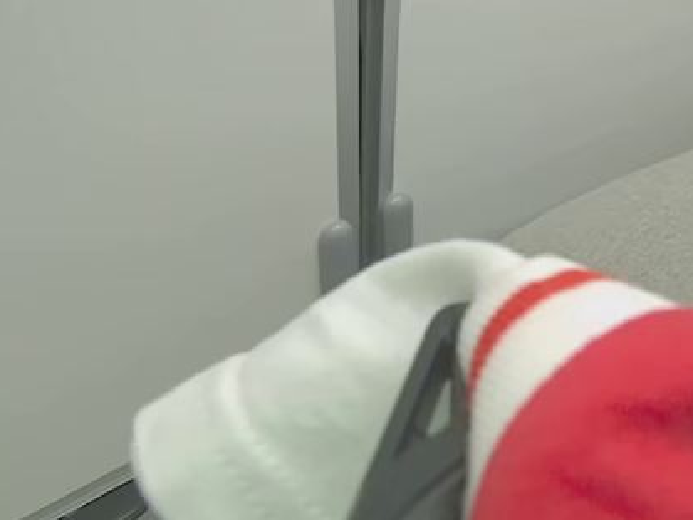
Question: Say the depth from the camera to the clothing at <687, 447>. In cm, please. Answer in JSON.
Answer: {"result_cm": 6.3}

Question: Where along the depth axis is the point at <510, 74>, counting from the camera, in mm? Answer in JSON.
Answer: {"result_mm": 865}

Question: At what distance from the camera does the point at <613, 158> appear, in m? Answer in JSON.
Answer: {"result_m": 1.057}

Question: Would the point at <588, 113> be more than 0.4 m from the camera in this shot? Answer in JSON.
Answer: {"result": true}

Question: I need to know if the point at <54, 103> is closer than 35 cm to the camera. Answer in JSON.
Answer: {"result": false}

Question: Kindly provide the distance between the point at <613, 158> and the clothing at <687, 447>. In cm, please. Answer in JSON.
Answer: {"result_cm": 105.7}

